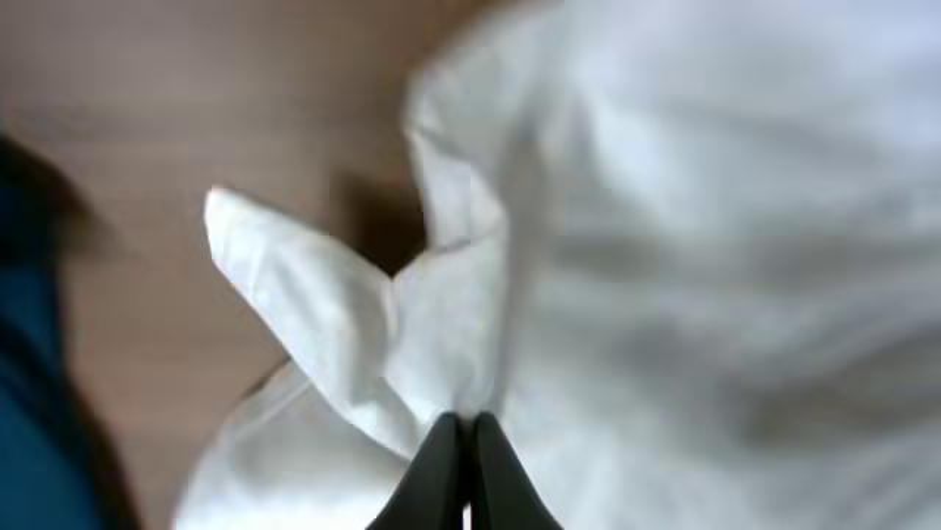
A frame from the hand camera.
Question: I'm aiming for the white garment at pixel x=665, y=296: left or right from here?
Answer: Right.

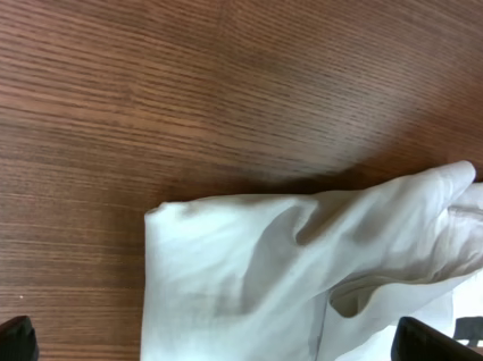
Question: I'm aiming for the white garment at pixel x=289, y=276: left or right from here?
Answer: Right.

